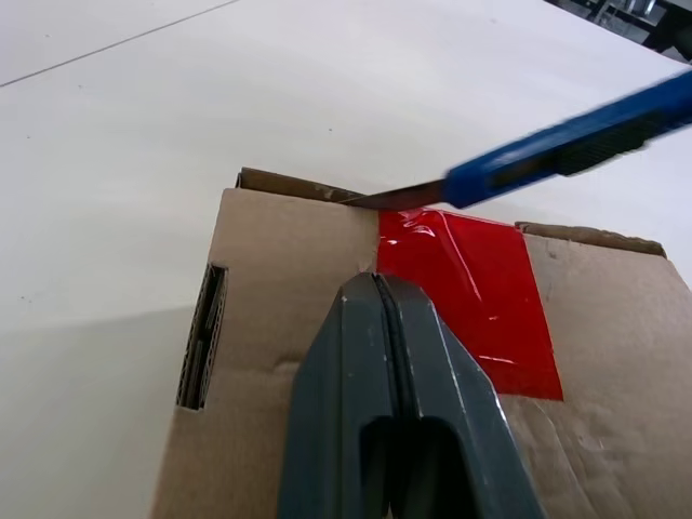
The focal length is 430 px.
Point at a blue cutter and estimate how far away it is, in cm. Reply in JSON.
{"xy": [589, 140], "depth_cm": 9.5}
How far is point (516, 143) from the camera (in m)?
0.10
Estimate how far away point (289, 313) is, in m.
0.10
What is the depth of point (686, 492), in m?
0.09
